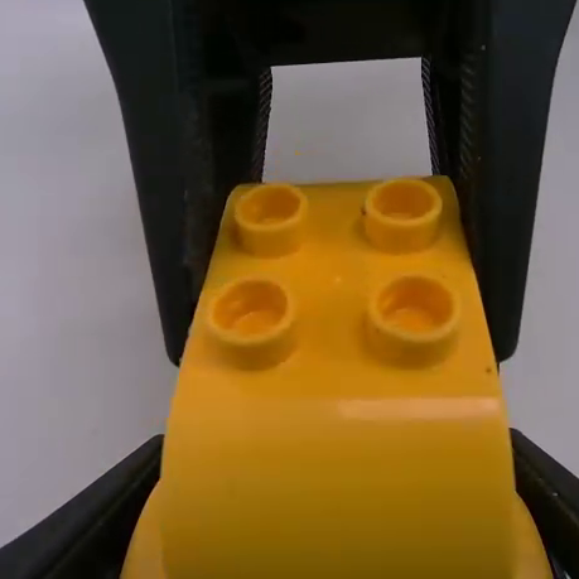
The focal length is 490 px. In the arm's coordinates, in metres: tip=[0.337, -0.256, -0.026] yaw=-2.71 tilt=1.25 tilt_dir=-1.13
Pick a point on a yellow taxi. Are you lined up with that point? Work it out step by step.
Yellow taxi: at (341, 479)
Going straight down, the gripper lands at: (333, 459)
Error right in the image ≈ 0.003 m
Error up in the image ≈ -0.023 m
Image right, in the arm's axes = (cos(yaw), sin(yaw)) = (cos(-2.71), sin(-2.71)) = (-0.908, -0.418)
Image up, in the arm's axes = (-sin(yaw), cos(yaw)) = (0.418, -0.908)
Move = error right × image right + error up × image up = 0.003 × (-0.908, -0.418) + (-0.023) × (0.418, -0.908) = (-0.012, 0.020) m
New position = tip + move = (0.337, -0.256) + (-0.012, 0.020) = (0.325, -0.236) m
Distance to move = √((-0.012)² + 0.020²) = 0.023 m
Lined up (within 0.02 m)? 0.023 ≥ 0.02, so no
